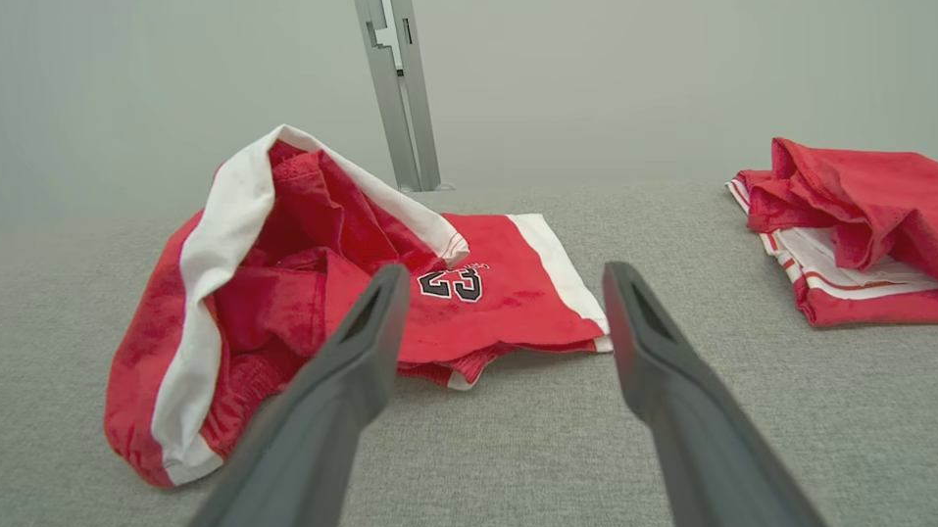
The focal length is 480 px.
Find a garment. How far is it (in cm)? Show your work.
Location: (268, 263)
Opposite edges: (123, 339), (520, 214)
Size in the image = sqrt((520 - 123)^2 + (339 - 214)^2) = 416 px
True size: about 24.4 cm
Distance from the camera = focal length * true size / size in the image = 480 * 24.4 / 416 = 28.2 cm
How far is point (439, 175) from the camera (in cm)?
82.2
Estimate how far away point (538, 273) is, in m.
0.300
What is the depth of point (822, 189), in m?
0.305
